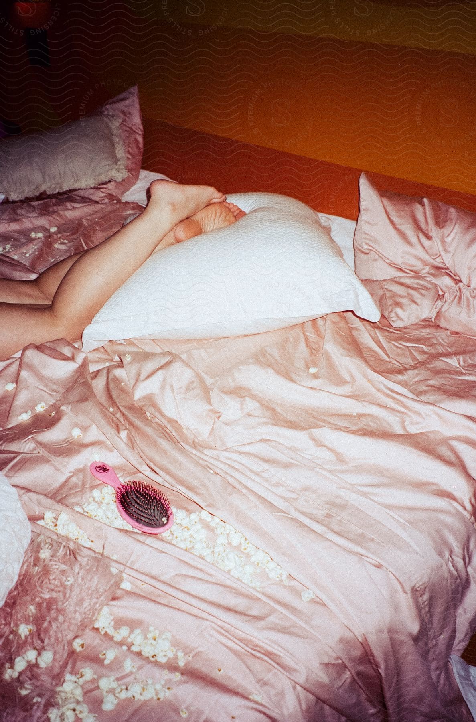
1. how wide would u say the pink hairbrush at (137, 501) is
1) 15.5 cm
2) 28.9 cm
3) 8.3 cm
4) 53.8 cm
3
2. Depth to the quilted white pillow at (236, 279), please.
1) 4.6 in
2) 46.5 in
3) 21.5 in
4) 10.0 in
2
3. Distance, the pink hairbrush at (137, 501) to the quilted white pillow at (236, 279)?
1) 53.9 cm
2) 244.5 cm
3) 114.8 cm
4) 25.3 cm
1
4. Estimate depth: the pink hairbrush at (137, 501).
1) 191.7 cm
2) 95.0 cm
2
